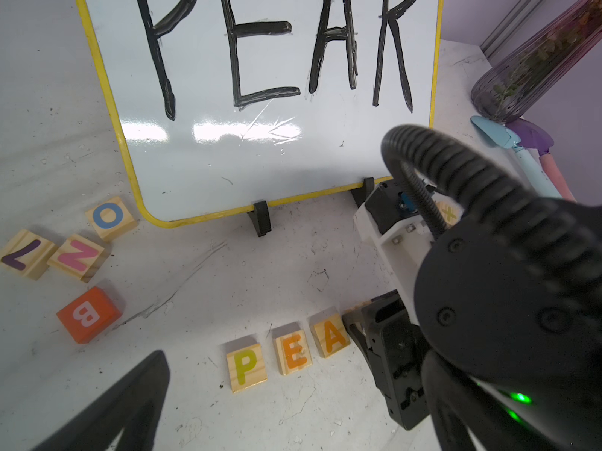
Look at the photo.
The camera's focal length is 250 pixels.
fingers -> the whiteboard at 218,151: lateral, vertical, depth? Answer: 7.6 cm to the left, 3.6 cm up and 17.9 cm forward
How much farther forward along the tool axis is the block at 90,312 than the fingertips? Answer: about 8.8 cm
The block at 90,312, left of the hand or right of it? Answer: left
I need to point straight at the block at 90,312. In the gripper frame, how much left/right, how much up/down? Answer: 16.6 cm to the left and 6.3 cm down
